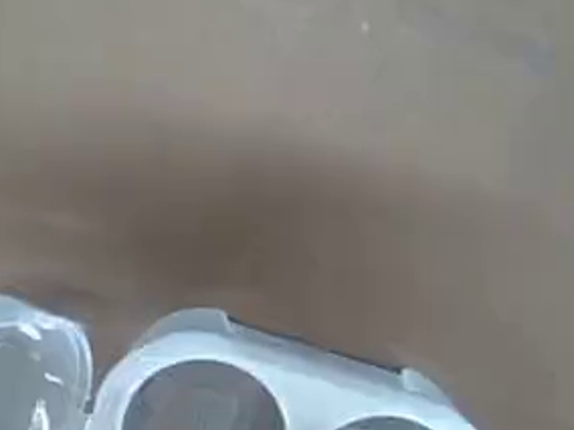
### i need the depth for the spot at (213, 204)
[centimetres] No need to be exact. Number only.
21

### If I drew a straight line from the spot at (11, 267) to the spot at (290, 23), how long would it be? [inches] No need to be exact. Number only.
4

